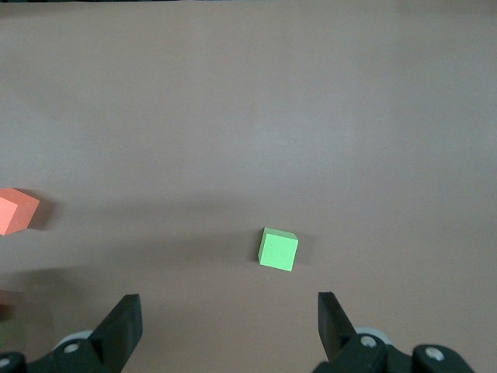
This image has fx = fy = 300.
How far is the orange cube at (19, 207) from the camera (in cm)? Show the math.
Actual size ≈ 7.6 cm
Endpoints: (19, 190), (19, 230)
Size in the image = 230 − 190 = 40 px
Distance = focal length × actual size ÷ size in the image = 300 × 7.6 ÷ 40 = 57.0 cm
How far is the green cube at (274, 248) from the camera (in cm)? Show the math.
Actual size ≈ 6.7 cm
Endpoints: (260, 245), (296, 253)
Size in the image = √((296 − 260)² + (253 − 245)²) = 37 px
Distance = focal length × actual size ÷ size in the image = 300 × 6.7 ÷ 37 = 54.3 cm
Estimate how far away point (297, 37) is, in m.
0.585
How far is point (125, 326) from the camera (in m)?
0.129
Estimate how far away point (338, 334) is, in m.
0.115
